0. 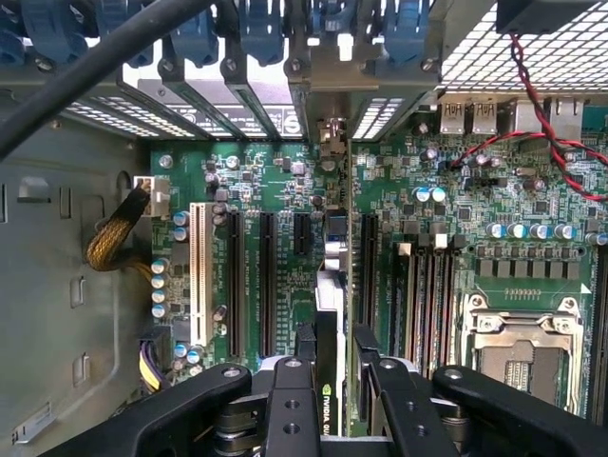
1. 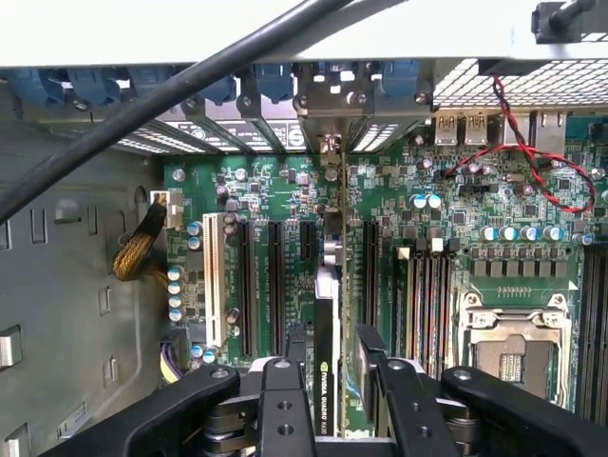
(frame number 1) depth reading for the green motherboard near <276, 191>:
243mm.
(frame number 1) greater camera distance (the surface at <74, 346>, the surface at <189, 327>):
The surface at <189, 327>.
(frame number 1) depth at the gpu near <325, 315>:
172mm.
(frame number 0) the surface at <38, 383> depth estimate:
152mm.
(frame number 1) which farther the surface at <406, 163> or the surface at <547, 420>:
The surface at <406, 163>.
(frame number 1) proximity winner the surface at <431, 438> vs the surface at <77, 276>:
The surface at <431, 438>.
